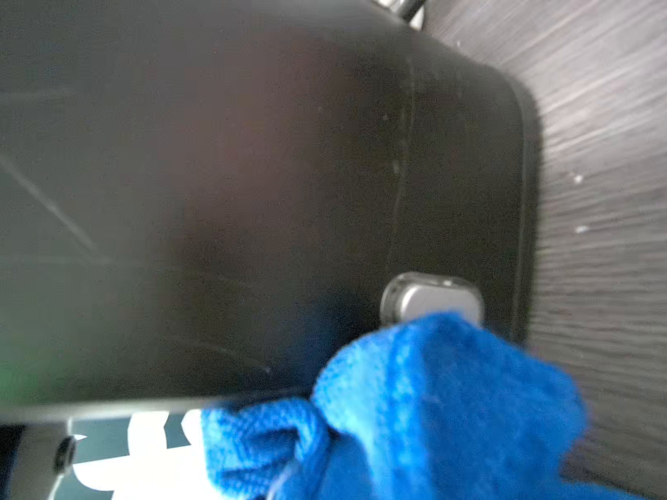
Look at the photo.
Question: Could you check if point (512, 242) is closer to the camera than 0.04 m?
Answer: nope

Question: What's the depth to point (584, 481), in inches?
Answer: 3.1

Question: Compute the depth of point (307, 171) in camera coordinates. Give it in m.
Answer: 0.065

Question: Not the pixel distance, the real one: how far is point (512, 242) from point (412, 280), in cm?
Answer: 4.1

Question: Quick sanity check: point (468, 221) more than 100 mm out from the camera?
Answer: nope

